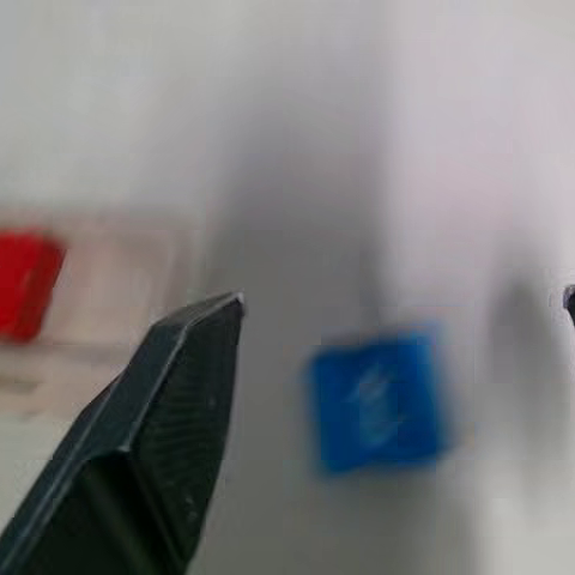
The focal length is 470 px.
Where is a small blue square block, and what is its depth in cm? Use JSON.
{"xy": [376, 388], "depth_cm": 12.0}
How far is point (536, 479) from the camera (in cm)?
11.0
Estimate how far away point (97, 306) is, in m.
0.140
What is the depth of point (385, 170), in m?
0.144
